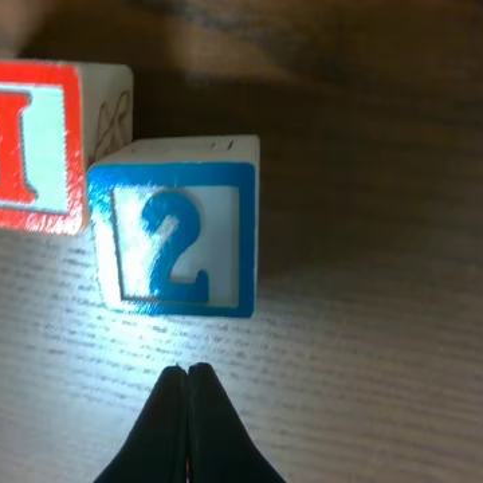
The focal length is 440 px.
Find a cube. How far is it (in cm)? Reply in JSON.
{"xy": [175, 187], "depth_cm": 7.3}
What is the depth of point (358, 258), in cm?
10.3
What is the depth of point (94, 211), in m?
0.078
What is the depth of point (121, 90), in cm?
9.0
